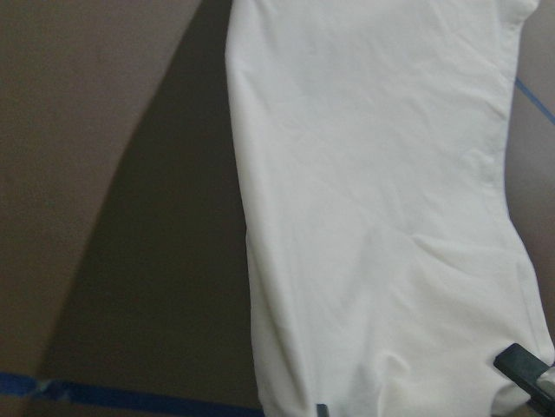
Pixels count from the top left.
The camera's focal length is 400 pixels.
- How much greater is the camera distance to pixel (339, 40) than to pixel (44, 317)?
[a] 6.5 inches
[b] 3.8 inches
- b
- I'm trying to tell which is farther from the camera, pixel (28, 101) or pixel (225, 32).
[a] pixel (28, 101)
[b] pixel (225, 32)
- b
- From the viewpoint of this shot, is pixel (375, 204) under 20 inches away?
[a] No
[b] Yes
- b
